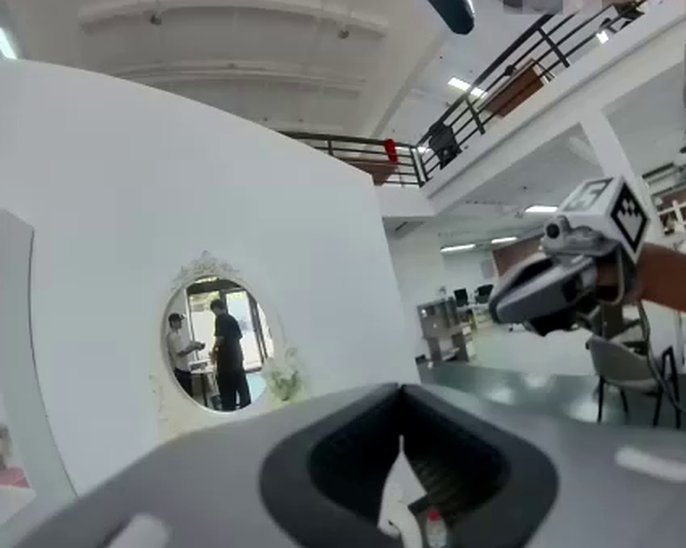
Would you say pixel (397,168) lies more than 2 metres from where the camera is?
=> Yep
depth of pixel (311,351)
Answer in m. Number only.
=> 1.16
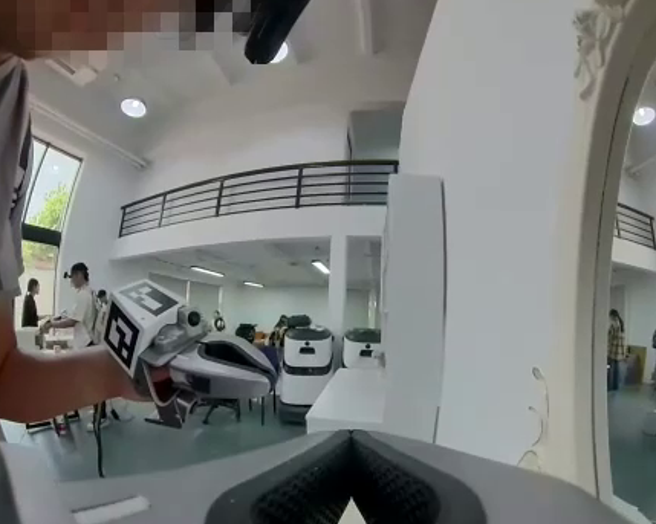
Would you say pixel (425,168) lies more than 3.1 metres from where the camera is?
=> Nope
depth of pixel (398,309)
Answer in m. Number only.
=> 0.99
